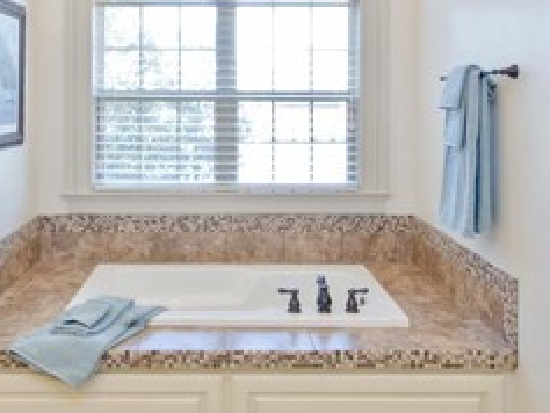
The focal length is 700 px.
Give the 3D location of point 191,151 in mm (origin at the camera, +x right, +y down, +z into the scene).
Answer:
(-457, -302, 3781)

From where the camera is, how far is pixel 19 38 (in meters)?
3.19

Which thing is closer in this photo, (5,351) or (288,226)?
(5,351)

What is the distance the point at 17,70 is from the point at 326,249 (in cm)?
182

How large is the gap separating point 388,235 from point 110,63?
1737mm

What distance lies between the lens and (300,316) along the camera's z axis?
2.95m

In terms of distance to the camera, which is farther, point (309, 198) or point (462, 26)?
point (309, 198)

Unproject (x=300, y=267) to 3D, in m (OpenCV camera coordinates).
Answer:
(0.12, 0.29, 3.68)

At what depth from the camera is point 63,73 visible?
359 cm

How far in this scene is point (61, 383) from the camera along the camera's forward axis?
262cm

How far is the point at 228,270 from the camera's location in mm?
3676

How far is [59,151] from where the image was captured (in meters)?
3.66

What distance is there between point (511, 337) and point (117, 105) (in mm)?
2210

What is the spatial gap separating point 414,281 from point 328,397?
3.14 feet

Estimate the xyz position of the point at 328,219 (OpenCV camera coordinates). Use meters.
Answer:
(0.27, 0.05, 3.81)

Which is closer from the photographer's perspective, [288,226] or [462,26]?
[462,26]

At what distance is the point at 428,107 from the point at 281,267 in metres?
1.09

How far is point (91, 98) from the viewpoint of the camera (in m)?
3.66

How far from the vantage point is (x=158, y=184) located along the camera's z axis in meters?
3.75

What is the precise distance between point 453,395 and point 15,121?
2173 millimetres

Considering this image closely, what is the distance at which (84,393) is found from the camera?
2.64 metres
